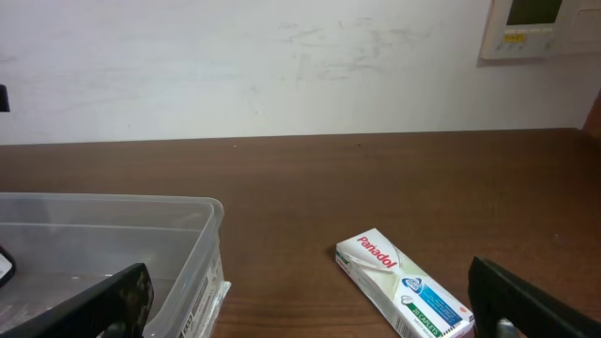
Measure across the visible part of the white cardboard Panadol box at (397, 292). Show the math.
Actual size ≈ 5.1 cm
Edge pixels: (381, 312), (419, 268)
Apparent size = √((419 − 381)² + (312 − 268)²) = 58 px
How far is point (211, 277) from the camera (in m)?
0.246
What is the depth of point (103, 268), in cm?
30.9
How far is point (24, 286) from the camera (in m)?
0.308
